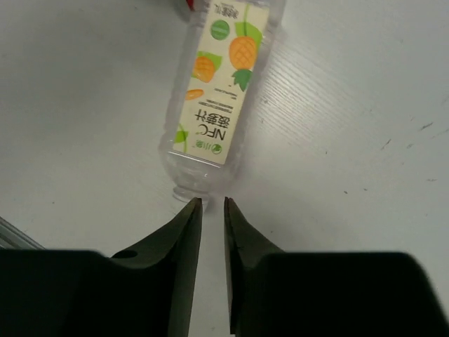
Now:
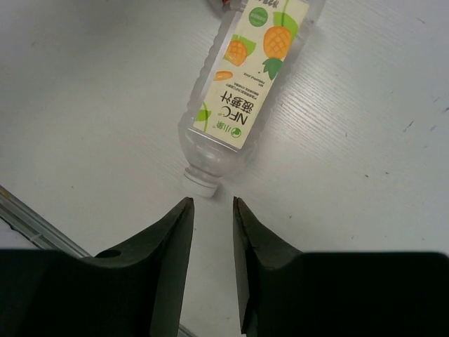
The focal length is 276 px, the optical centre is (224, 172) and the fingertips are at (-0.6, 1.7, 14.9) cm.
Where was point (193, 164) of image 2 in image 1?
[180, 184]
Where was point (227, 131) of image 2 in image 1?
[208, 149]
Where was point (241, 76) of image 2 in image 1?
[212, 92]
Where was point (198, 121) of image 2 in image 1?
[177, 142]
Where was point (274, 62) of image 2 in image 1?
[243, 73]
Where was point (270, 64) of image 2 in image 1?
[239, 75]
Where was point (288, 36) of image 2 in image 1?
[253, 44]
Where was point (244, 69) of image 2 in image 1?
[214, 84]
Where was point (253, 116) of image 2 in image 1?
[231, 130]
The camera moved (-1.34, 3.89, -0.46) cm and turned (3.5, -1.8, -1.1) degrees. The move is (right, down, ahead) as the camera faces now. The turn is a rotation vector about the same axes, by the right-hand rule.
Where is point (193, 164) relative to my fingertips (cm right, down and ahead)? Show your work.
Same point in image 1: (180, 184)
Lens distortion: small
With the camera's turn undone = (180, 184) rotated by (-3.5, 1.8, 1.1) degrees = (188, 200)
Shift in y = 200 - 164 = 36 px
Pixels from centre = 200 - 172 = 28 px
Depth = (focal length * move down - pixels from centre * move ahead) / shift = (276 * 3.89 - 28 * (-0.46)) / 36 = (1073.64 - (-12.88)) / 36 = 1086.52 / 36 = 30.2 cm
Right of the camera = (x - centre x) * depth / focal length = (193 - 224) * 30.2 / 276 = -3.4 cm
Down from the camera = (y - centre y) * depth / focal length = (164 - 172) * 30.2 / 276 = -0.9 cm
Offset = (right, down, depth) - fingertips = (-3.4, -0.9, 30.2) - (-0.6, 1.7, 14.9) = (-2.8, -2.6, 15.3) cm
Between the fingers? no
